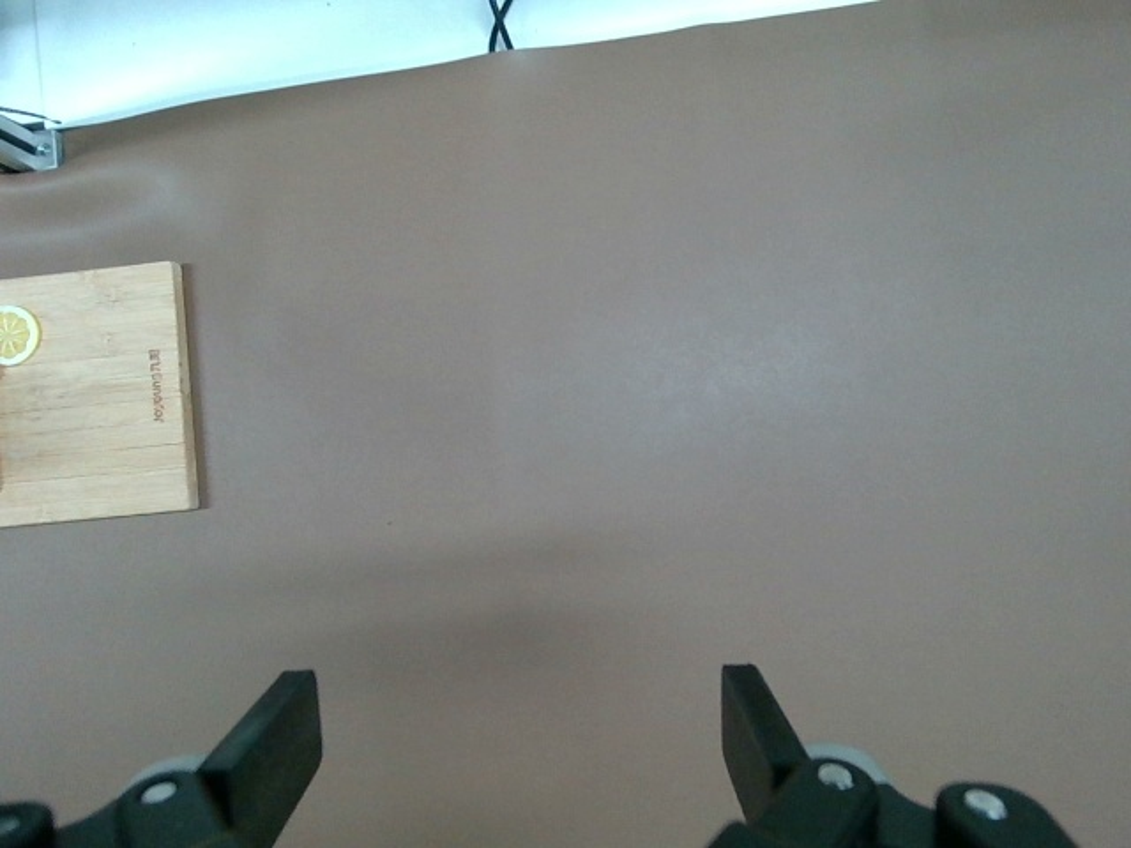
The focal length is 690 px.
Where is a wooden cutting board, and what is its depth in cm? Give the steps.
Location: (96, 410)
Endpoints: (82, 272), (99, 517)
Apparent span = sqrt((99 - 82)^2 + (517 - 272)^2) = 246 px
Actual span: about 23.7 cm
Depth = focal length * actual span / apparent span = 690 * 23.7 / 246 = 66.5 cm
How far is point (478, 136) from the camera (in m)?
0.647
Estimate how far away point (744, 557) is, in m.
0.615
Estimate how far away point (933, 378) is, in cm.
60.8
